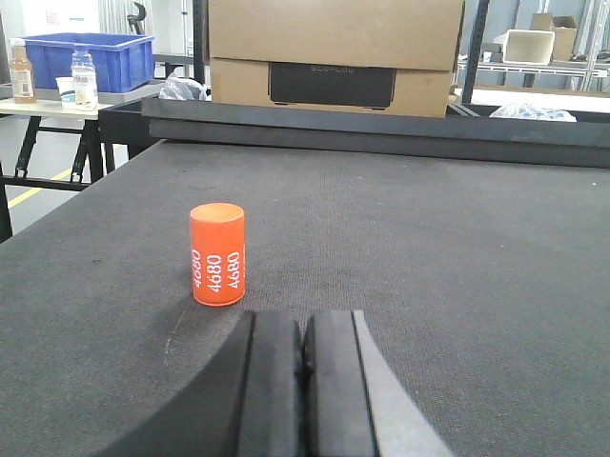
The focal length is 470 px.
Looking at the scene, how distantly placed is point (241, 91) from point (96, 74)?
748 millimetres

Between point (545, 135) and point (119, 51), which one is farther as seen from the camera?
point (119, 51)

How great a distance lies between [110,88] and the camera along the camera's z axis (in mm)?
1439

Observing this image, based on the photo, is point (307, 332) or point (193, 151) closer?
point (307, 332)

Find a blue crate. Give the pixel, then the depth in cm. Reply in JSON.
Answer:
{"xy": [119, 62], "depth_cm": 143.2}

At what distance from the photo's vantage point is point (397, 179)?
769 millimetres

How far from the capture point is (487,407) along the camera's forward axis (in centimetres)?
30.9

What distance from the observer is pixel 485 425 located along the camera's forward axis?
11.64 inches

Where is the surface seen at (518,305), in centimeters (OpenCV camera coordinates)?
(20.2, 8.6, 43.1)

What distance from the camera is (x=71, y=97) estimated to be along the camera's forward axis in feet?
4.481

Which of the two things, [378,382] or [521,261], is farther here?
[521,261]

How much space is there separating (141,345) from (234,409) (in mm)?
301

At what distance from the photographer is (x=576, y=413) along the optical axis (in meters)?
0.307

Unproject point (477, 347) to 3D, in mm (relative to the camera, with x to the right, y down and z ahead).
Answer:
(141, 107, 369)

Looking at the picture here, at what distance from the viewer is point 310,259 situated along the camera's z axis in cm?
49.3

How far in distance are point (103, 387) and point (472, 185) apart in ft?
2.063

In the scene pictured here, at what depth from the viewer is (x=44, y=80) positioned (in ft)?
4.774

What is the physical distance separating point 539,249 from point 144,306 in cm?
43.3
